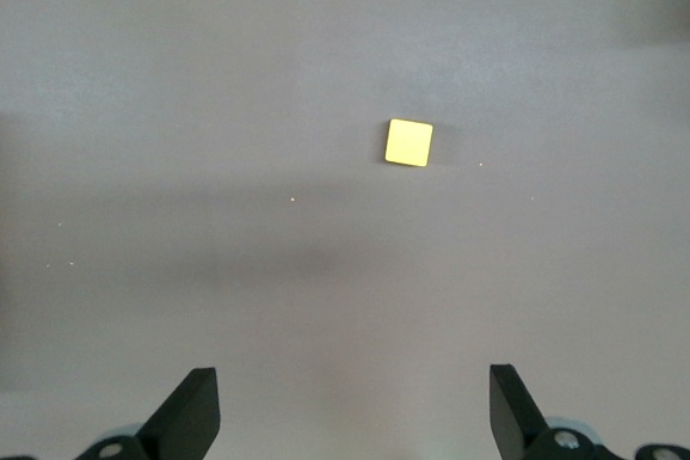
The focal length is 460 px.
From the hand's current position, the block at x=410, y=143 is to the right.
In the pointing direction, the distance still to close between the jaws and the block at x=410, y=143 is 40 cm.
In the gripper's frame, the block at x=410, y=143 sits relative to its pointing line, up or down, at 9 cm up.
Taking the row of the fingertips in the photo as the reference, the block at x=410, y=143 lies above it.
